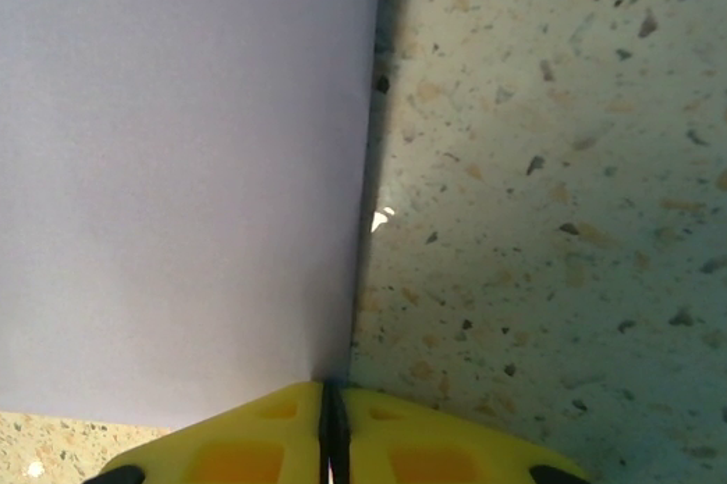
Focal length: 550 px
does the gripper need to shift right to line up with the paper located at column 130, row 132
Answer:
No.
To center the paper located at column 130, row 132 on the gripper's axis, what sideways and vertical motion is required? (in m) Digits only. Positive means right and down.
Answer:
(-0.033, -0.045)
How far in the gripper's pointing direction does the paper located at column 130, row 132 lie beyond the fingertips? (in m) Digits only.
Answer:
0.014
